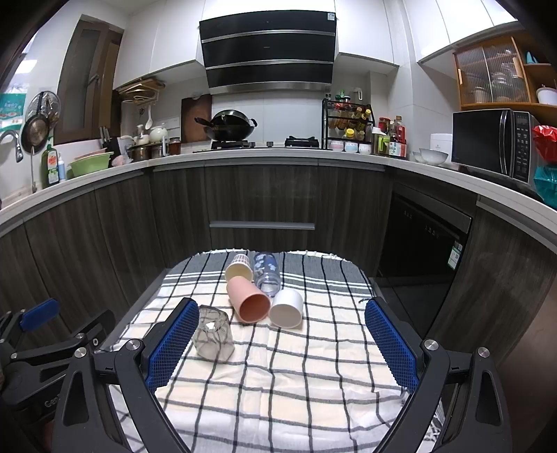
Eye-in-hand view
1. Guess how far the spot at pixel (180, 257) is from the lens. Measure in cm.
125.2 cm
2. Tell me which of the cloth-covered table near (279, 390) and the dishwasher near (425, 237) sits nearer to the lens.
the cloth-covered table
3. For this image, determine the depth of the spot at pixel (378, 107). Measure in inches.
46.9 in
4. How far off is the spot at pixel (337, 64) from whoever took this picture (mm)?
1079 mm
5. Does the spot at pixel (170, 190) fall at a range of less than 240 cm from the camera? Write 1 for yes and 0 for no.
1
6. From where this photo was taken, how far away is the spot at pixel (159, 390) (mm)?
245 mm
